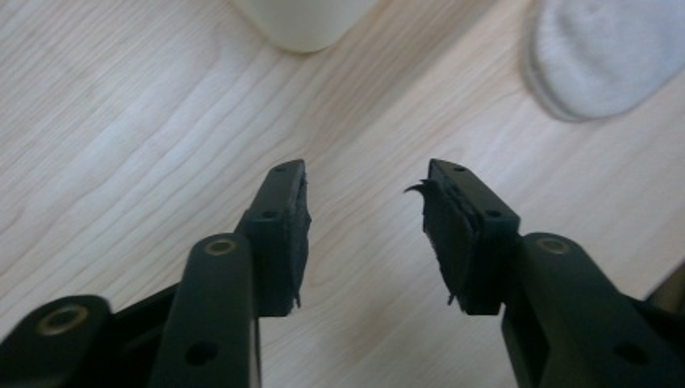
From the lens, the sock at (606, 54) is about 180 mm away.
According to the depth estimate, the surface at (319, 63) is 178 mm from the camera.
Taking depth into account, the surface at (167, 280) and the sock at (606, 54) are 254 mm apart.
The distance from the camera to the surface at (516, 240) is 76 mm.
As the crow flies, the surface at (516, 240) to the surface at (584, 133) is 146 mm.
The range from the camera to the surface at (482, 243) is 76 mm.
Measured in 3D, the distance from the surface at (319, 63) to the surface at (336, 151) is 45 mm.
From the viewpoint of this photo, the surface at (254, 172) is 177 mm away.
